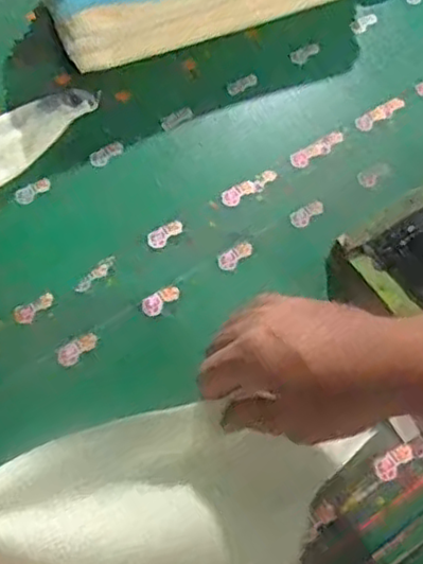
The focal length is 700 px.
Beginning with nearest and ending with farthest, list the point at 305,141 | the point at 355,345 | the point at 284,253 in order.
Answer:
the point at 355,345, the point at 284,253, the point at 305,141

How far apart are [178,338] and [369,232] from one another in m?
0.174

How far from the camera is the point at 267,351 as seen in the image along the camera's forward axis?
419mm

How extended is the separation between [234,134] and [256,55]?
3.91 inches

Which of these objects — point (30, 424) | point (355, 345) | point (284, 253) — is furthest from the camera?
point (284, 253)

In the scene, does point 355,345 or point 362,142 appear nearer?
point 355,345

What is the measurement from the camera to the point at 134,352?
1.851 feet

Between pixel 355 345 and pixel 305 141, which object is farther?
pixel 305 141

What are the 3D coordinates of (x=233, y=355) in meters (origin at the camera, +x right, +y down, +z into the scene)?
(0.013, 0.044, 0.430)

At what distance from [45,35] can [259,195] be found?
28.7 cm

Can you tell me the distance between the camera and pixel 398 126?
65.7 centimetres

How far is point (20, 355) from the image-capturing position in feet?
1.821

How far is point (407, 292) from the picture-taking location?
56.0cm

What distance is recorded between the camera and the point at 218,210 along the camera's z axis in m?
0.615

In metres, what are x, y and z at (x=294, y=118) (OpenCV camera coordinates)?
(0.079, -0.157, 0.667)

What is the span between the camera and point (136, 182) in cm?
62.9

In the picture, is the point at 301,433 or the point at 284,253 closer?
the point at 301,433

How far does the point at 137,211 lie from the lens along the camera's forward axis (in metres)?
0.616

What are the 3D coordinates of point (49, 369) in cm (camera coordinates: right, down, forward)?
(-12.6, 6.8, 55.3)

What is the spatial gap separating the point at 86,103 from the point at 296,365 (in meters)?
0.368

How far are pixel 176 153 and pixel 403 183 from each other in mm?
207

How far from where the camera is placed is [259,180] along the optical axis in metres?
0.631

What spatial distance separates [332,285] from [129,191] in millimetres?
197
